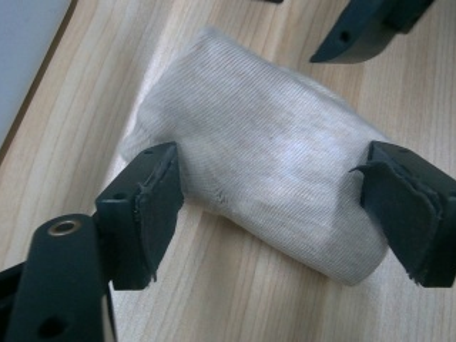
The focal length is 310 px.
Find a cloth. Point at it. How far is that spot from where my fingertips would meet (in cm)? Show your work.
Where the fingertips would meet: pixel (264, 157), depth ≈ 10.8 cm
Cloth: pixel (272, 138), depth ≈ 9.7 cm
Forward = object depth - fingertip depth = 9.7 - 10.8 = -1.1 cm
Right of the fingertips ≈ 0.2 cm
Down from the fingertips ≈ -0.5 cm
Distance = √(forward² + right² + down²) = √((-1.1)² + 0.2² + (-0.5)²) = 1.2 cm
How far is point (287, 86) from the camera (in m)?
0.10
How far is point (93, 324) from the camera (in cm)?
4.6
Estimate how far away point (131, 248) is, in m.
0.07
